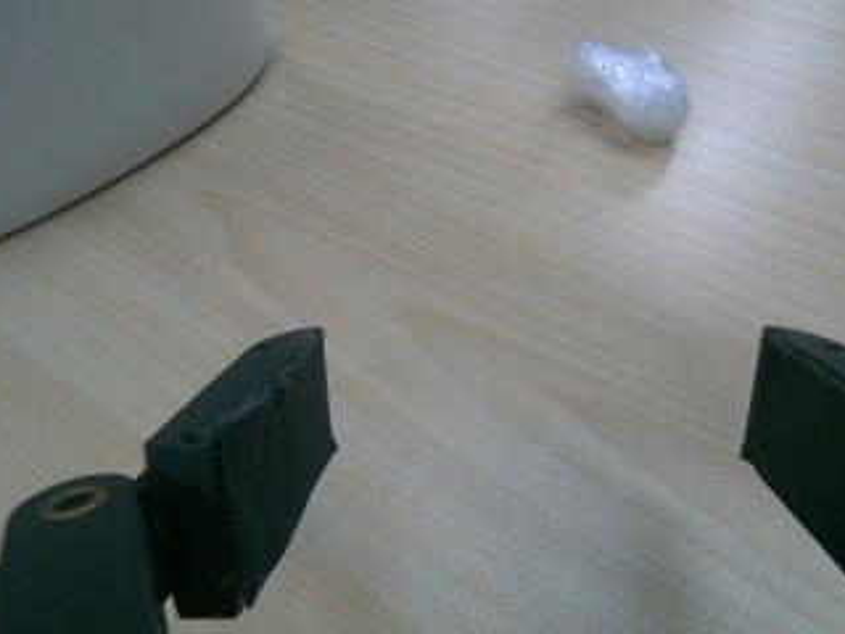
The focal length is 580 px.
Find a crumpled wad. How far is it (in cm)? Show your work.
Location: (627, 85)
Endpoints: (574, 41), (682, 126)
Apparent size = sqrt((682 - 574)^2 + (126 - 41)^2) = 137 px
Real size ≈ 5.0 cm
Depth = focal length * real size / apparent size = 580 * 5.0 / 137 = 21.2 cm
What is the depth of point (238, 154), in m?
0.201
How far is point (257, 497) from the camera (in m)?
0.070
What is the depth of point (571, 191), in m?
0.191
